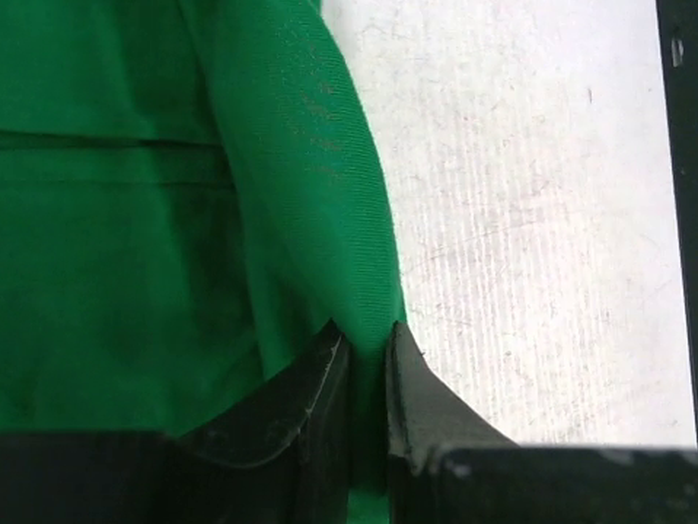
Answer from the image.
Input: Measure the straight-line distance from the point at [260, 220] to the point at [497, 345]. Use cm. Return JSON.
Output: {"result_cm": 11.7}
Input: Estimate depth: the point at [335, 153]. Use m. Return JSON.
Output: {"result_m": 0.127}
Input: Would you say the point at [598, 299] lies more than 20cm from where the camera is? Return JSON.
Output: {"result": true}
